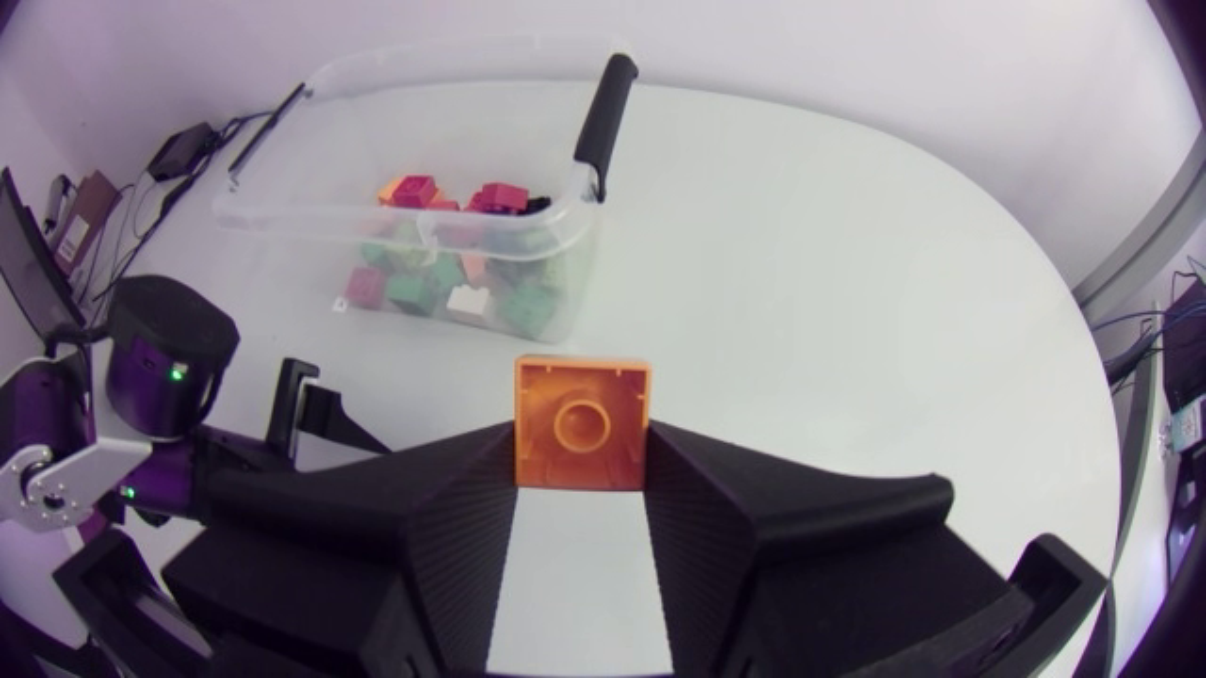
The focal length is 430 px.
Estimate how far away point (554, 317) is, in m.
0.287
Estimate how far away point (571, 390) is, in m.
0.100
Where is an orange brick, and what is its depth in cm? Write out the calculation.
Position in the image: (581, 419)
Opposite edges: (516, 422), (647, 425)
Size in the image = √((647 − 516)² + (425 − 422)²) = 131 px
Actual size ≈ 3.2 cm
Depth = focal length × actual size / size in the image = 430 × 3.2 / 131 = 10.5 cm
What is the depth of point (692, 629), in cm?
6.1
